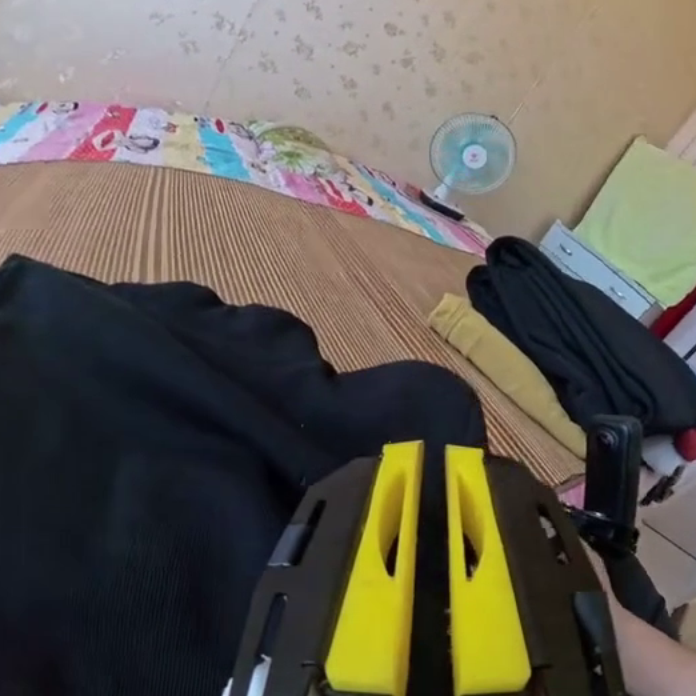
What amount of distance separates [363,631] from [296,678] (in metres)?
0.016

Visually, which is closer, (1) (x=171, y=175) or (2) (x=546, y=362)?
(2) (x=546, y=362)

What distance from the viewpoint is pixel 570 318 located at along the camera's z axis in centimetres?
57.0

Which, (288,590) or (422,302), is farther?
(422,302)

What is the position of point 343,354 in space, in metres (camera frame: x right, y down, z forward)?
(-0.006, 0.007, 0.506)

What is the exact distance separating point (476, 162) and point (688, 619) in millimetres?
2485

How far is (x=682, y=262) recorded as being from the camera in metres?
1.885

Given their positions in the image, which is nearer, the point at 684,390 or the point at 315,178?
the point at 684,390

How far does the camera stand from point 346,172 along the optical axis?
5.367 feet

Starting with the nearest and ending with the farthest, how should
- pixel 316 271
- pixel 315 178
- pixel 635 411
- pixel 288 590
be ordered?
pixel 288 590, pixel 635 411, pixel 316 271, pixel 315 178

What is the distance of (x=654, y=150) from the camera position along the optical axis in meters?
2.040

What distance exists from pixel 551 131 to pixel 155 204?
2.422m

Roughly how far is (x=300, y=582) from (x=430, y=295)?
803 mm

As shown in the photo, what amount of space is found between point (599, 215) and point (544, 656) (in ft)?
10.490

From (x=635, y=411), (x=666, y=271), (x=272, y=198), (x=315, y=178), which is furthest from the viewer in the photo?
(x=666, y=271)

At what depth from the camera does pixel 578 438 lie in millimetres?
531

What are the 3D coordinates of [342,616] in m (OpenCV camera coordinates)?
(-0.004, 0.051, 0.061)

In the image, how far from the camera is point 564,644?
1.80 inches

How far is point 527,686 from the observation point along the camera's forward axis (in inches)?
1.65

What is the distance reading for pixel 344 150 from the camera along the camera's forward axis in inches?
74.05

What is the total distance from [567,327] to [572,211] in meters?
2.641

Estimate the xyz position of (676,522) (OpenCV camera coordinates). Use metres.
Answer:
(2.211, 1.060, 1.694)

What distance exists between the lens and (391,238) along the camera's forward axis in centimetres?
109.6
